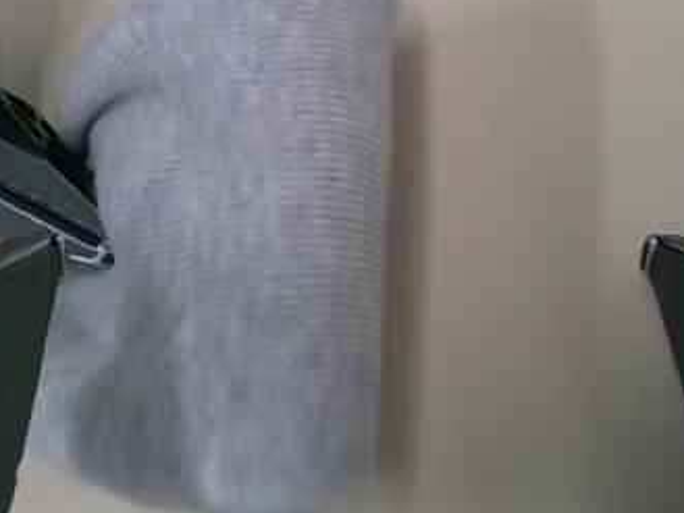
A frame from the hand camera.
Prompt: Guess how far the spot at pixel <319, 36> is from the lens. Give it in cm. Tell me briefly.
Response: Estimated at 11.8 cm.

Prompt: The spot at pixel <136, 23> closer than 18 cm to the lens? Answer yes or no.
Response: yes

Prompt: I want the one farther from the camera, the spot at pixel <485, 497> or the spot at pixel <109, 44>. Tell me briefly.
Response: Farther: the spot at pixel <109, 44>

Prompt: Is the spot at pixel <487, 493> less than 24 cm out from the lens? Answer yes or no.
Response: yes

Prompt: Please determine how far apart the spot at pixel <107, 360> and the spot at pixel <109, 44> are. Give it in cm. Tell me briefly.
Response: Around 5.8 cm.

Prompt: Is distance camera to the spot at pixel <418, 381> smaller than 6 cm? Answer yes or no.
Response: no

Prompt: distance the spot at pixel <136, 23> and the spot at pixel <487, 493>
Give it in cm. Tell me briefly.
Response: 9.6 cm

